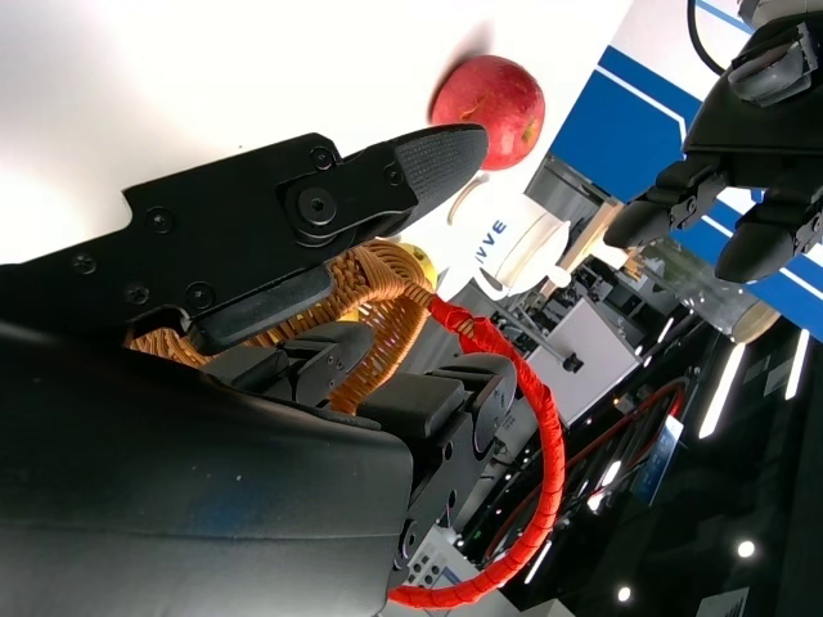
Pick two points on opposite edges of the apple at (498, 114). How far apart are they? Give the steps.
True span ≈ 8.0 cm
Endpoints: (448, 71), (534, 146)
Span in pixels = √((534 − 448)² + (146 − 71)²) = 114 px
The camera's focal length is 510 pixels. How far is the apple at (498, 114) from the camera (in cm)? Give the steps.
Depth = focal length × true span ÷ span in pixels = 510 × 8.0 ÷ 114 = 35.8 cm
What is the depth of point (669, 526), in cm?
384.3
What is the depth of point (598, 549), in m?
4.451
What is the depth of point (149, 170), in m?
0.207
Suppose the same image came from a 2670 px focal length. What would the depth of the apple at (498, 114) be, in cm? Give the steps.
Depth = focal length × true span ÷ span in pixels = 2670 × 8.0 ÷ 114 = 187.4 cm
